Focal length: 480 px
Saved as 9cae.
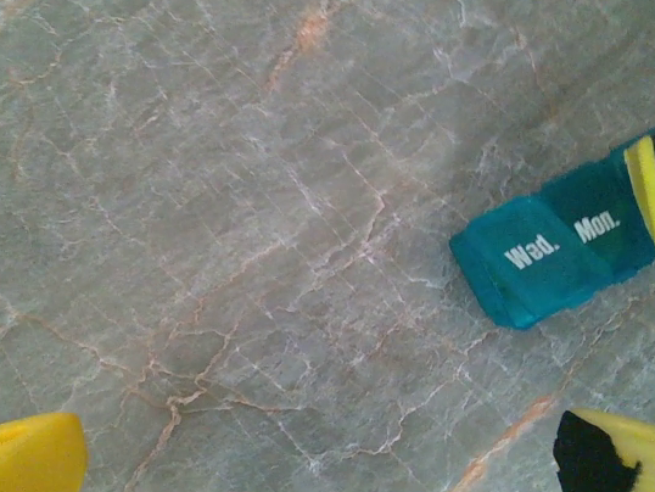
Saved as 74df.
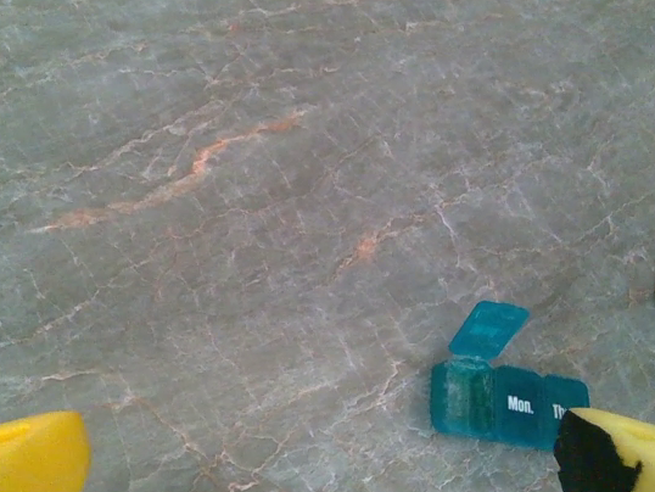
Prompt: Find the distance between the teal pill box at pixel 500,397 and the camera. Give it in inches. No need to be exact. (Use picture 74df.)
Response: I'd say 10 in.

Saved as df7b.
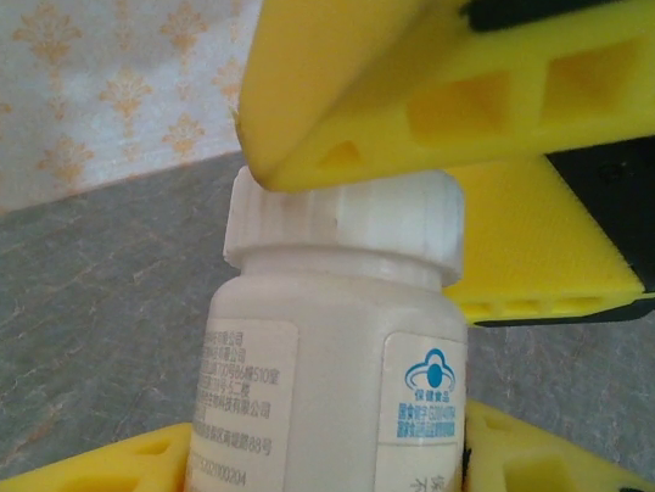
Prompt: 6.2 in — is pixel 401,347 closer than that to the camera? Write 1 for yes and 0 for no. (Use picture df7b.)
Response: 1

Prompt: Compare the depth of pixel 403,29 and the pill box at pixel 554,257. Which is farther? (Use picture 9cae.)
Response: It would be pixel 403,29.

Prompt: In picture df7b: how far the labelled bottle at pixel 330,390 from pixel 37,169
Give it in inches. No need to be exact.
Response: About 20 in.

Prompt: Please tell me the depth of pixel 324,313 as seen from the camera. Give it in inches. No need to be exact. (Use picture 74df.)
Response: Approximately 11 in.

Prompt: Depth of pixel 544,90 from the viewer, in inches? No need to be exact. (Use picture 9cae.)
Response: Close to 8 in.

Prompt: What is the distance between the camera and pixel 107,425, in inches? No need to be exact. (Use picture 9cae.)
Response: Roughly 6 in from the viewpoint.

